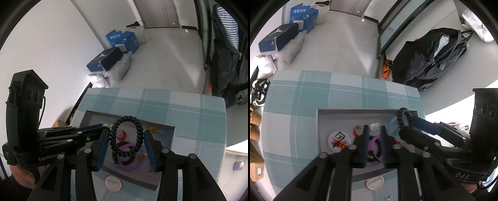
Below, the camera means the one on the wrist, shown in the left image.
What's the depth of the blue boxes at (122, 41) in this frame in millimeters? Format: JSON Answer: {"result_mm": 995}
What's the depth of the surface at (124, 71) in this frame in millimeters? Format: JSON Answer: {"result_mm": 940}
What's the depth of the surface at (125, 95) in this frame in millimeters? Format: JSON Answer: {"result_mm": 259}
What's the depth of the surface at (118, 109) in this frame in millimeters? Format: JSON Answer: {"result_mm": 246}
